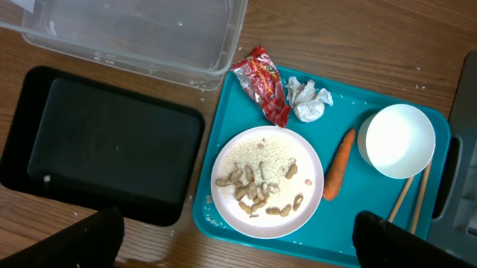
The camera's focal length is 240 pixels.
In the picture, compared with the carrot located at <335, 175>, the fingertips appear lower.
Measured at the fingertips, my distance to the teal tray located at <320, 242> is 0.392 meters.
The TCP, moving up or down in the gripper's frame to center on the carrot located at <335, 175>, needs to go 0.163 meters down.
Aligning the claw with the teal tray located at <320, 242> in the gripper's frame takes 0.144 meters to the right and 0.285 meters down.
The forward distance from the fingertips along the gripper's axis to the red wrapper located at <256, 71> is 0.321 meters.
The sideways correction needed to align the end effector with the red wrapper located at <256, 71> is 0.026 meters to the right.
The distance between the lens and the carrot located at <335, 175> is 0.399 meters.
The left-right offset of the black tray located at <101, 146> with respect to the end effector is 0.225 meters to the left.
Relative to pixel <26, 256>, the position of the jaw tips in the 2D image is higher.
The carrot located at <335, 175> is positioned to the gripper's right.
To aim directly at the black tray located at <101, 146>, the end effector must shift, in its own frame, down.
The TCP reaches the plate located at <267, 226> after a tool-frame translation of 0.047 meters to the right, 0.246 meters down and 0.227 meters forward.
